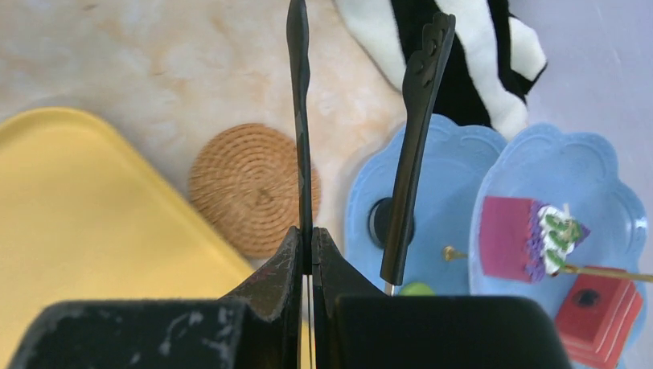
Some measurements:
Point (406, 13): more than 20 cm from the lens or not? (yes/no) yes
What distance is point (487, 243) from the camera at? roughly 20.5 cm
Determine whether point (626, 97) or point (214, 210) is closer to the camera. point (214, 210)
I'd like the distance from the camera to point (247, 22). roughly 27.0 cm
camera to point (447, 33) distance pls roughly 14.7 cm
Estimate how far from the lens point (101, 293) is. roughly 20.2 cm
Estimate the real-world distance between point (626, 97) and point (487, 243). roughly 31.1 cm
